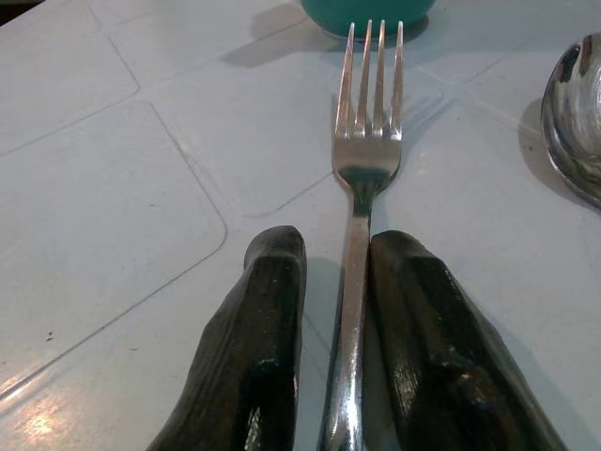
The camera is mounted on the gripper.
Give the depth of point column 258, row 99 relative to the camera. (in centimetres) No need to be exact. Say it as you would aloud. seventeen centimetres
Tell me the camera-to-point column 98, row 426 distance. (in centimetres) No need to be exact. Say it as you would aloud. nine centimetres
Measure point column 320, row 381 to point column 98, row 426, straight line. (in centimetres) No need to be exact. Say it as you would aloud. five centimetres
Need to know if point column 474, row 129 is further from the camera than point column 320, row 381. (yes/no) yes
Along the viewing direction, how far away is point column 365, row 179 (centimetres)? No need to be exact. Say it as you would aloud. thirteen centimetres
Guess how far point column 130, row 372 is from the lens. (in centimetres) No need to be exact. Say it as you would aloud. nine centimetres
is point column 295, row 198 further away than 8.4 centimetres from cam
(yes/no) yes
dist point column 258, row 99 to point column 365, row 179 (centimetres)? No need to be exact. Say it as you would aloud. seven centimetres
